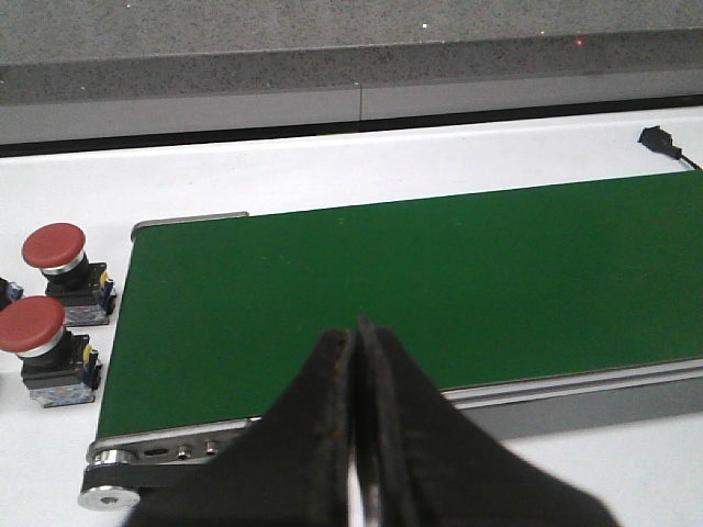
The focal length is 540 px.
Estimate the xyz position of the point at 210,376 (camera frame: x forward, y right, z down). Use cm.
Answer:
(29.2, -7.7, 7.4)

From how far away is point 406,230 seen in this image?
36.8cm

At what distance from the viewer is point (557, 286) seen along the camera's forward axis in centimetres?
33.4

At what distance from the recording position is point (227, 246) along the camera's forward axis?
0.358 m

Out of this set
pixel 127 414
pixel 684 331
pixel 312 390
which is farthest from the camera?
pixel 684 331

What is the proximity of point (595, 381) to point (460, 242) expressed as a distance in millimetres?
116

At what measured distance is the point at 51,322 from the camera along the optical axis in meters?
0.309

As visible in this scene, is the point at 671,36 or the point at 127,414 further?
the point at 671,36

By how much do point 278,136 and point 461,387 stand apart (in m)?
0.356

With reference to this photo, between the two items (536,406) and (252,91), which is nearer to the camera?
(536,406)

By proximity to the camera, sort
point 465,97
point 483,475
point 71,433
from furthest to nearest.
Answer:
1. point 465,97
2. point 71,433
3. point 483,475

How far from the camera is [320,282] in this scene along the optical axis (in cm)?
33.7

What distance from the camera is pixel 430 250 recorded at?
35.5cm

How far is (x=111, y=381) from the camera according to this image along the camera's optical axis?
29.0 centimetres

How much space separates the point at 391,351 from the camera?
0.097m

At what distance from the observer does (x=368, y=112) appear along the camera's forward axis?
1.825 feet

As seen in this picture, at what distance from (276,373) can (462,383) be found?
0.330ft

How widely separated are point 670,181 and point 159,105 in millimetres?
444

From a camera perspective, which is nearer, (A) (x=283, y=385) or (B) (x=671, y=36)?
(A) (x=283, y=385)

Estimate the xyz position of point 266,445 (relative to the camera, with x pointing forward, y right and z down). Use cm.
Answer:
(6.7, -1.1, 2.6)

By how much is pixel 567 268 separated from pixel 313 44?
0.300 meters

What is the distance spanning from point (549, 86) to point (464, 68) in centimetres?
10.3

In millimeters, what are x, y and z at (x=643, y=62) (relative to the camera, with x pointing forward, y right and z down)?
(541, 290, -177)
